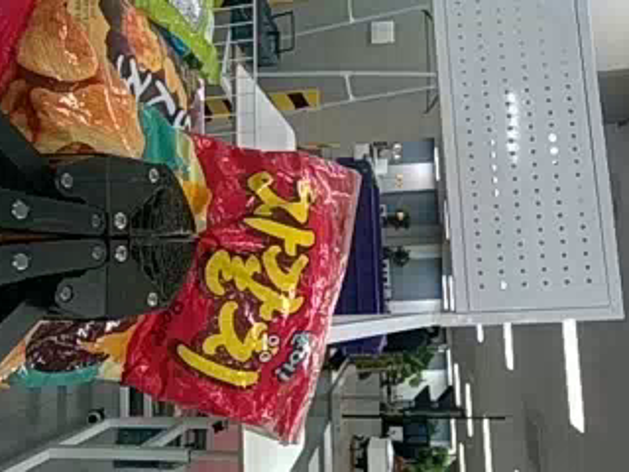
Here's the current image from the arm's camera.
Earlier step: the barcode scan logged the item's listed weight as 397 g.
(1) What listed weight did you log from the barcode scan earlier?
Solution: 397 g
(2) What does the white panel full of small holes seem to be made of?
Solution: It seems to be made of painted metal.
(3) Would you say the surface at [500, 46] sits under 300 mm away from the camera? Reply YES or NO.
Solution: NO
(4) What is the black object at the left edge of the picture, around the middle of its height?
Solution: It is your gripper, with its black jaws and visible screws.
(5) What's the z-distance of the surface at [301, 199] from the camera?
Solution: Roughly 248 mm from the viewpoint.
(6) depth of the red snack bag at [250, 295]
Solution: Approximately 237 mm.
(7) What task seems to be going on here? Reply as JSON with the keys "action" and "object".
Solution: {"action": "grasping or picking up", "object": "red bag with yellow lettering"}
